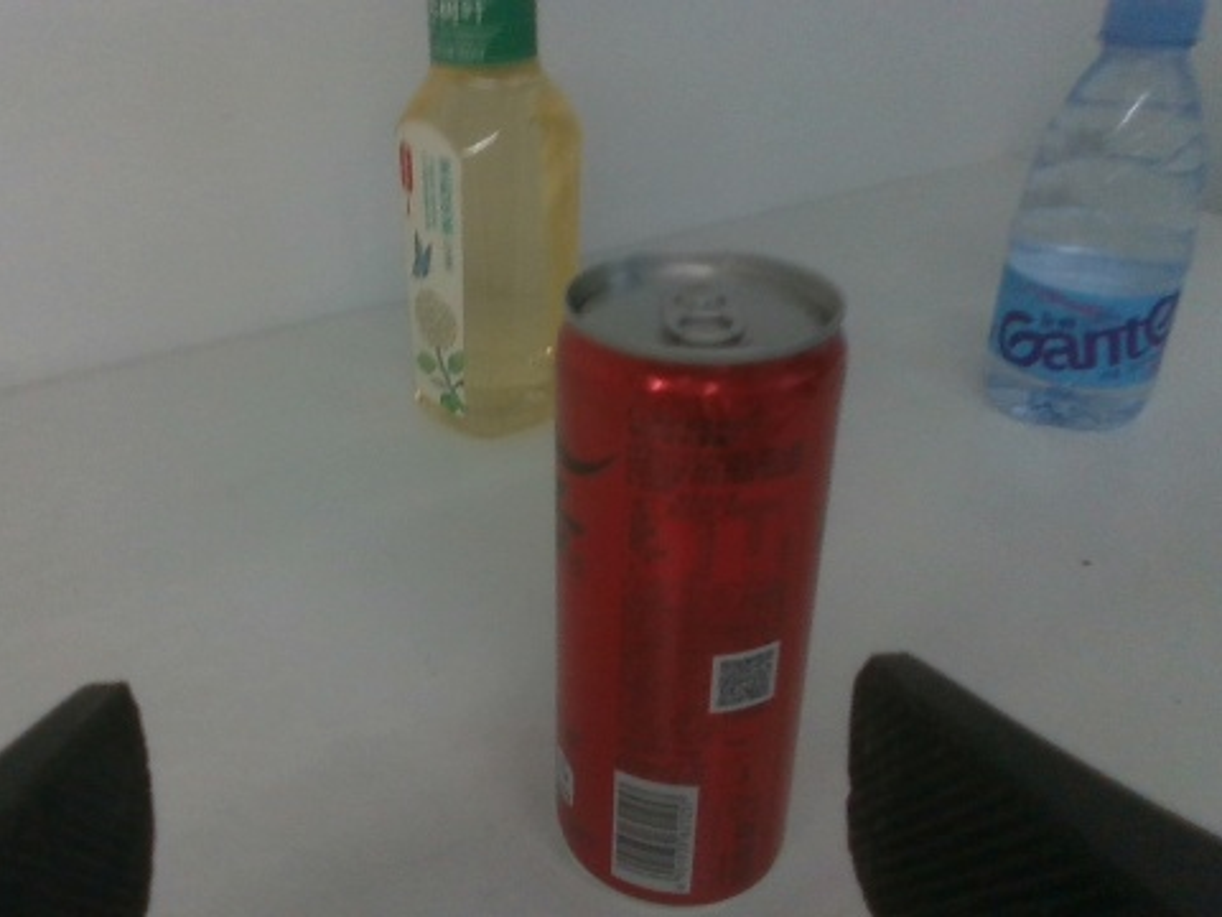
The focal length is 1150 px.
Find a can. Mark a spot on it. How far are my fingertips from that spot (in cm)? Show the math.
Where the fingertips would meet: pixel (506, 758), depth ≈ 11.9 cm
Can: pixel (703, 352), depth ≈ 20.2 cm
Ahead = object depth − fingertip depth = 20.2 − 11.9 = 8.3 cm
Right of the fingertips ≈ 3.7 cm
Down from the fingertips ≈ -5.0 cm
Distance = √(ahead² + right² + down²) = √(8.3² + 3.7² + (-5.0)²) = 10.4 cm
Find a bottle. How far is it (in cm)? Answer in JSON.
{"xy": [1106, 225], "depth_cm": 42.2}
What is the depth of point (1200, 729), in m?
0.322
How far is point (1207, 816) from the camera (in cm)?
29.5
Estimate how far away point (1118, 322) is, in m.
0.428
